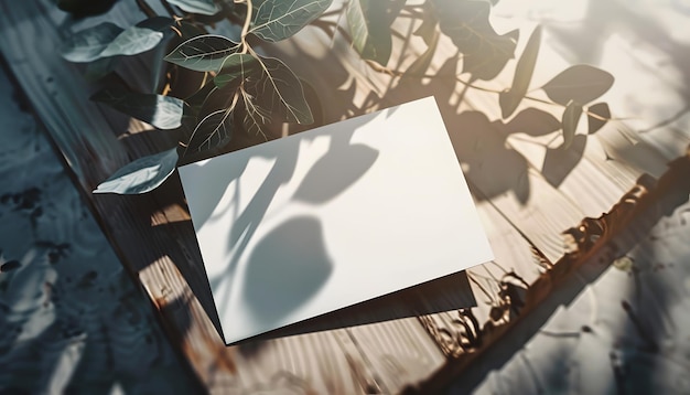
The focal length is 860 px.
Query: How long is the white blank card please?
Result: 175 millimeters
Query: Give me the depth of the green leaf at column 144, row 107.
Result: 563 millimeters
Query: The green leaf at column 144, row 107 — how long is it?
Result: 59 millimeters
